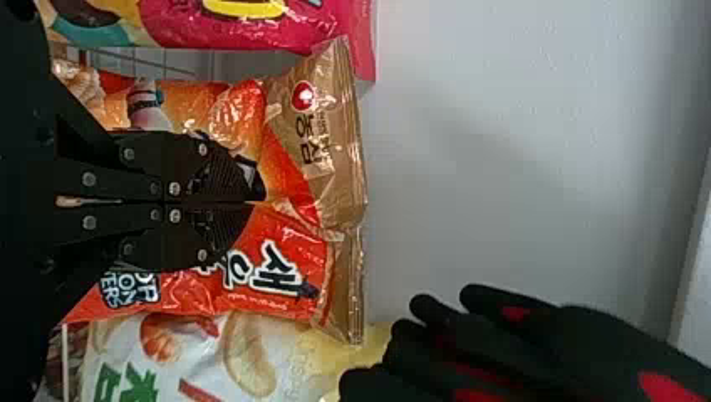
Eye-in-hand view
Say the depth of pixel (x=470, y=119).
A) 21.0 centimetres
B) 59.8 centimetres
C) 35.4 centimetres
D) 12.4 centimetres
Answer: A)
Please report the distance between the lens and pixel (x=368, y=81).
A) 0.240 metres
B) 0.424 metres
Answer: A)
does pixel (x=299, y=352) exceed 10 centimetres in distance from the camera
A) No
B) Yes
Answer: B)
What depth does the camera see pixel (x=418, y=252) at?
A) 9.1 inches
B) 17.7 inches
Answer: A)
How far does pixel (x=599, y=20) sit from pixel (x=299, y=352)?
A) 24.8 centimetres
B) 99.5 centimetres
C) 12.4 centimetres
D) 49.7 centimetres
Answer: A)
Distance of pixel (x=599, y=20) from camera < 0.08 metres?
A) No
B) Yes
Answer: A)
